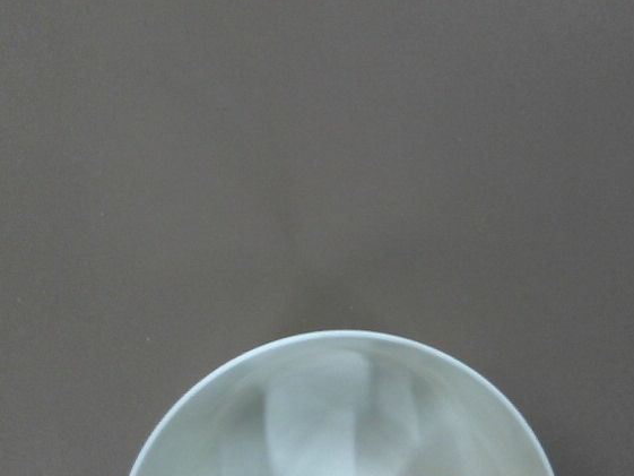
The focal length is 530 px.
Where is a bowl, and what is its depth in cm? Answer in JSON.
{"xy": [312, 429], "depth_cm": 18.0}
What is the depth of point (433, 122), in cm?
18.8
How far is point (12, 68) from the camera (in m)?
0.179
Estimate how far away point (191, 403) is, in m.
0.139
